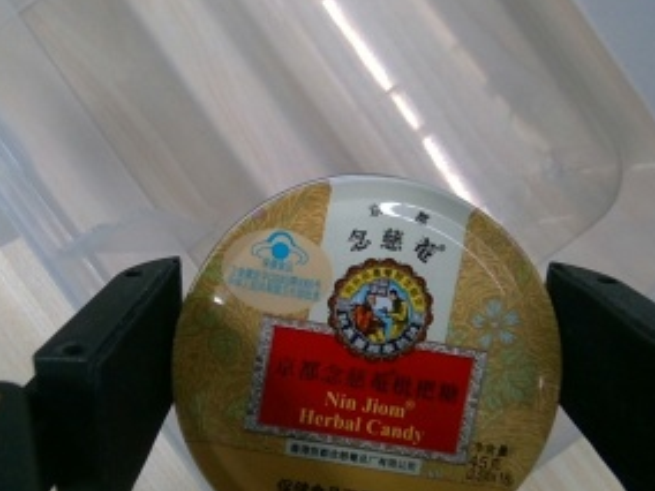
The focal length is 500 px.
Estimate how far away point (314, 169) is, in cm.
21.2
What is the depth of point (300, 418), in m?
0.081
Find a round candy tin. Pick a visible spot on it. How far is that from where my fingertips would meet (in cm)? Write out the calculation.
Where the fingertips would meet: at (350, 280), depth ≈ 11.2 cm
Round candy tin: at (367, 363), depth ≈ 8.1 cm
Forward = object depth - fingertip depth = 8.1 - 11.2 = -3.1 cm
Right of the fingertips ≈ 0.0 cm
Down from the fingertips ≈ 1.1 cm
Total distance = √(forward² + right² + down²) = √((-3.1)² + 0.0² + 1.1²) = 3.3 cm
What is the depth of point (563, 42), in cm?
21.2
